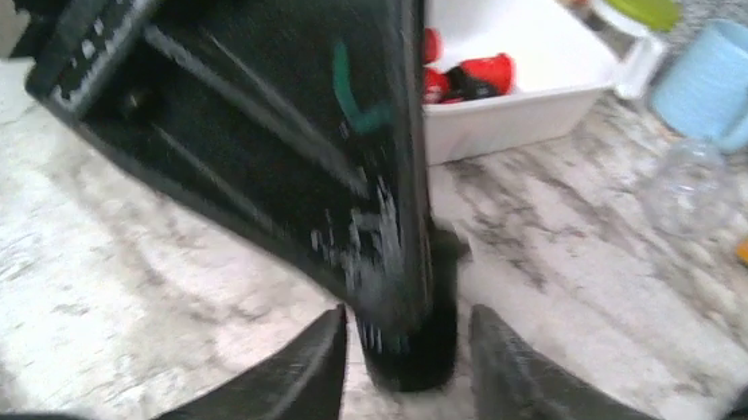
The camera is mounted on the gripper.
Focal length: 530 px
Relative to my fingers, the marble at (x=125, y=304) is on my left.
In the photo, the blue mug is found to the right of the gripper.
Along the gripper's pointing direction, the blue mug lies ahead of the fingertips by 33 centimetres.
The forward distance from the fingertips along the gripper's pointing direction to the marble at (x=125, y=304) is 6 centimetres.
